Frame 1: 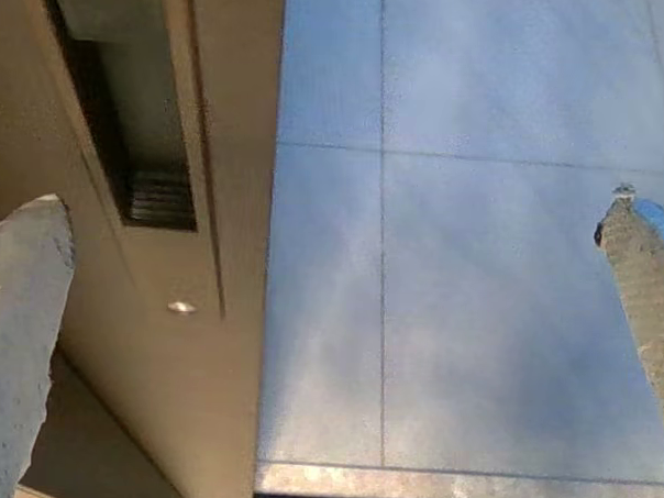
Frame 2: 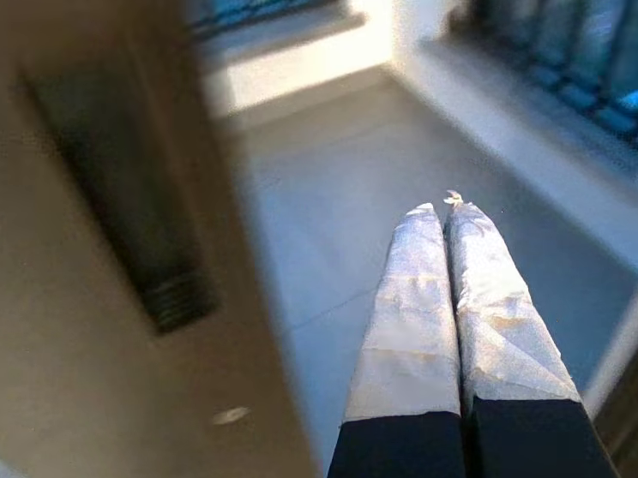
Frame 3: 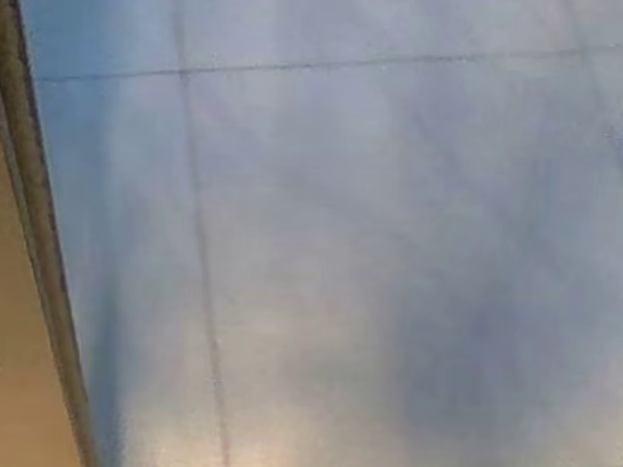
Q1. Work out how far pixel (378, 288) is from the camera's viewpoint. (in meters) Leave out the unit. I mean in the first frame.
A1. 1.30

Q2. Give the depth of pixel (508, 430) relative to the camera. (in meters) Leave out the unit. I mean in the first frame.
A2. 1.22

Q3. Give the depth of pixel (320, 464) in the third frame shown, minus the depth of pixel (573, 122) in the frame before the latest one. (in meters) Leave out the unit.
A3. -0.25

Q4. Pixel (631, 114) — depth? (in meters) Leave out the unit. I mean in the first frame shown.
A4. 1.52

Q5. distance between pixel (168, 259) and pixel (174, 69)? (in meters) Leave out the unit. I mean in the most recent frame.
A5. 0.29

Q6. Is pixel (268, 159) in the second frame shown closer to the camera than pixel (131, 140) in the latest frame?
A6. no

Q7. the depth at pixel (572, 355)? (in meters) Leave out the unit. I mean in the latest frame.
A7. 1.31

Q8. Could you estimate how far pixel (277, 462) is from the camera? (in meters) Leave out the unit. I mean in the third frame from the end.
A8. 1.15

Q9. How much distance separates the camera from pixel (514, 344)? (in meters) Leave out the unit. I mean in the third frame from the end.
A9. 1.29

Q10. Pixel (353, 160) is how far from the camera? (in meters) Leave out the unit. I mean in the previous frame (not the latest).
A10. 1.83

